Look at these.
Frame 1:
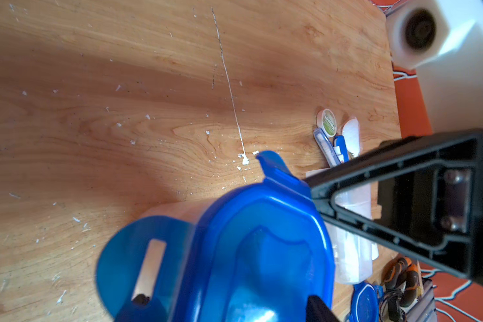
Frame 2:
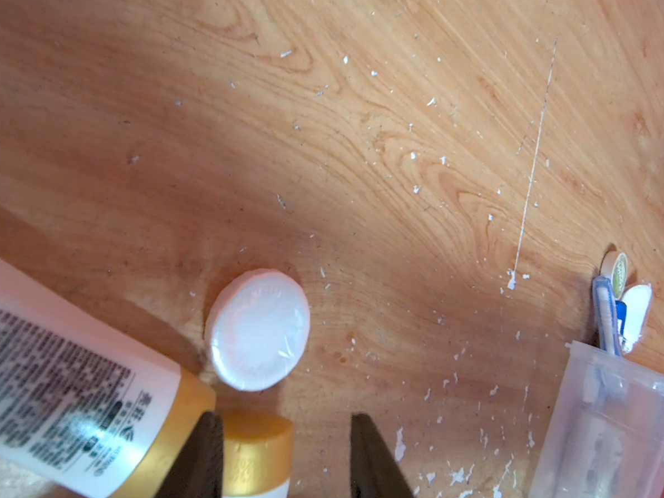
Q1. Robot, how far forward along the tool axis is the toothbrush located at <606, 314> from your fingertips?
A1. Around 0.214 m forward.

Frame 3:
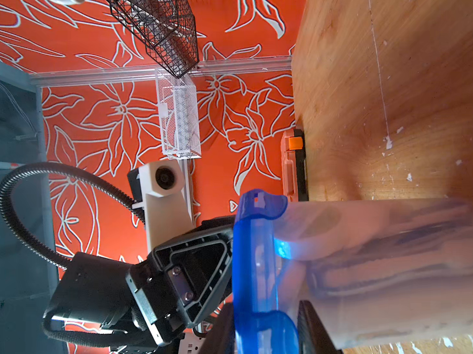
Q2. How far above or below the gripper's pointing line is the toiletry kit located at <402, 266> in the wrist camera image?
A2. A correction of 0.009 m up.

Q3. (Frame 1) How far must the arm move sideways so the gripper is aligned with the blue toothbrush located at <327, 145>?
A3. It's 0.155 m right.

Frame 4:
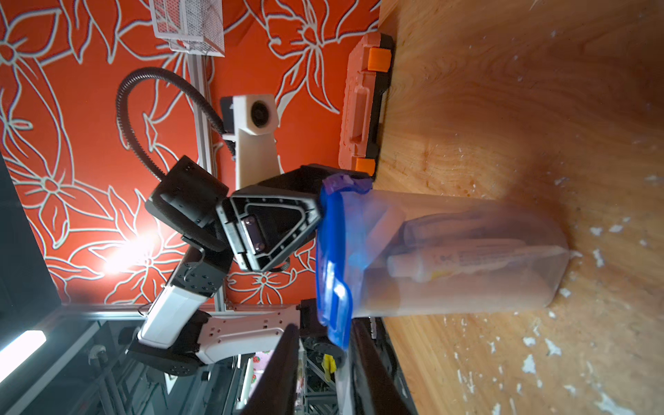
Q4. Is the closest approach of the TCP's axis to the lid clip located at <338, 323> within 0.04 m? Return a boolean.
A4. True

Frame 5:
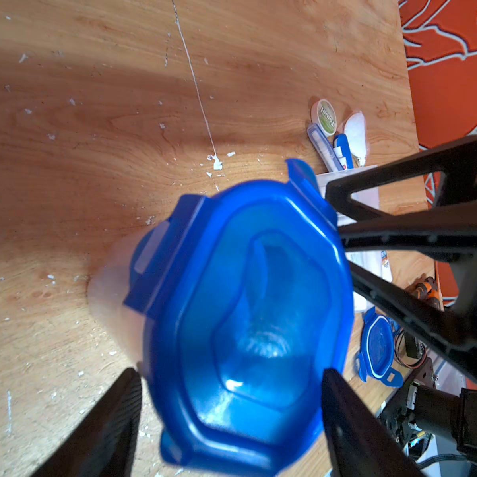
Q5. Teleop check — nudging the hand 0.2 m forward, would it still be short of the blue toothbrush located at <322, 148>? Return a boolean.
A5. True

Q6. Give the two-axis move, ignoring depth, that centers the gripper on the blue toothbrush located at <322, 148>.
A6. Roughly 0.110 m right and 0.022 m up.

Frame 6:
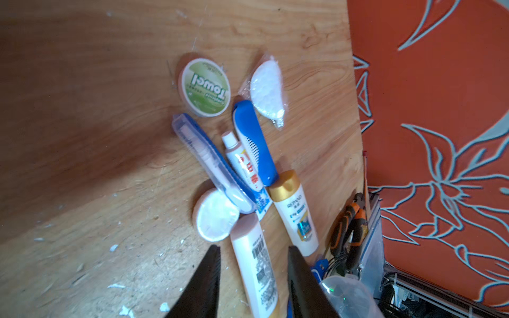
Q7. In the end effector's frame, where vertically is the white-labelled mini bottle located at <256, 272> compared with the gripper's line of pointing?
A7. The white-labelled mini bottle located at <256, 272> is 0.091 m down.

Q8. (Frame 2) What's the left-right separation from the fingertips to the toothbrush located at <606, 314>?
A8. 0.297 m right or so.

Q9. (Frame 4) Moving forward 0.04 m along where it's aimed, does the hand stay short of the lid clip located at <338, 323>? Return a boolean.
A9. False

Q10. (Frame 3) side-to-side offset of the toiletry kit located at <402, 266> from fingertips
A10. Close to 0.065 m right.

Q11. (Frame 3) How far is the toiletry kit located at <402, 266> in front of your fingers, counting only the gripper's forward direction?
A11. Around 0.018 m to go.

